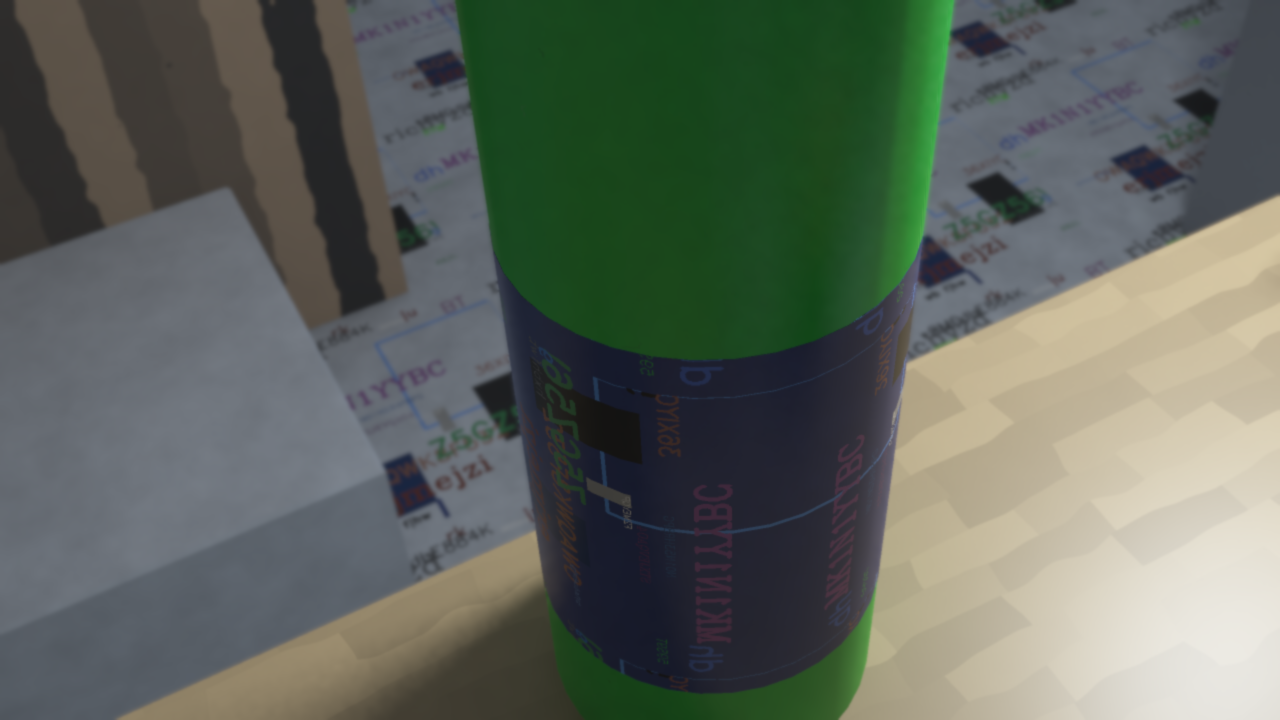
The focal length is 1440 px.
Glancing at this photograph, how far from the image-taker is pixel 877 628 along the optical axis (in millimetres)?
401

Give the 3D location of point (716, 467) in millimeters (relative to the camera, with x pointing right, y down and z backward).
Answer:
(15, 21, -283)

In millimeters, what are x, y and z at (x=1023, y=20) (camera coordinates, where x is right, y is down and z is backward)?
(592, -524, -2217)

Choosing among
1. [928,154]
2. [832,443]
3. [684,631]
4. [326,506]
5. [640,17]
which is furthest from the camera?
[326,506]

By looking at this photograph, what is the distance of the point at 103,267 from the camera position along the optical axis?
152.3 cm

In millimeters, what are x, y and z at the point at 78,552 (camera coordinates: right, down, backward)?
(-493, 169, -1260)

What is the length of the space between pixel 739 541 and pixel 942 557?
136mm

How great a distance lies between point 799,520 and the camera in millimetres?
301

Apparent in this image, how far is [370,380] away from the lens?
1.740 meters

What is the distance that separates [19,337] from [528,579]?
1.198 metres

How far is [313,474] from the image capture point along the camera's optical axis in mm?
1311

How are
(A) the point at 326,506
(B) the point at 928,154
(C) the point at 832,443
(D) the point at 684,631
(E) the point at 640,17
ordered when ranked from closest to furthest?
1. (E) the point at 640,17
2. (B) the point at 928,154
3. (C) the point at 832,443
4. (D) the point at 684,631
5. (A) the point at 326,506

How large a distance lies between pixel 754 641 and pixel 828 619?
2.0cm

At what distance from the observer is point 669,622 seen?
1.063ft

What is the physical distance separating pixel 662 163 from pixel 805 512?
0.100 meters

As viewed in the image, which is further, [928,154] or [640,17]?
[928,154]

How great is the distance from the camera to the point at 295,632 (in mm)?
1397

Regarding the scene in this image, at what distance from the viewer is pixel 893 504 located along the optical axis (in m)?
0.431

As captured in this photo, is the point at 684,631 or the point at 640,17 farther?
the point at 684,631

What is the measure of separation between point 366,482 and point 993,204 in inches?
39.23

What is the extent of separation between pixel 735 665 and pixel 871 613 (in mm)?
53

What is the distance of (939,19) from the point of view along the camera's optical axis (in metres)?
0.236
